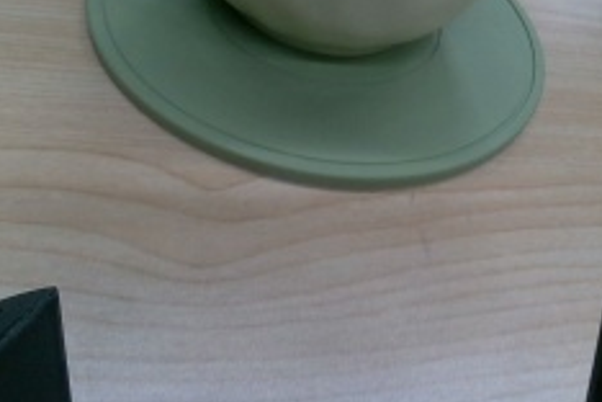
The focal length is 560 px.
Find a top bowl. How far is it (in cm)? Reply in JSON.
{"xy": [343, 14], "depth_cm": 15.4}
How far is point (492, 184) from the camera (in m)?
0.166
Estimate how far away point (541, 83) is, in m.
0.190
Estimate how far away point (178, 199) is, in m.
0.147
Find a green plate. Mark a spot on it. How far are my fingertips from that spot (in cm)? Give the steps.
Where the fingertips would meet: pixel (325, 315), depth: about 11.4 cm
Green plate: pixel (384, 119), depth: about 16.8 cm
Forward = object depth - fingertip depth = 16.8 - 11.4 = 5.4 cm
Right of the fingertips: about 2.2 cm
Down from the fingertips: about -5.5 cm
Total distance = sqrt(forward^2 + right^2 + down^2) = sqrt(5.4^2 + 2.2^2 + (-5.5)^2) = 8.0 cm
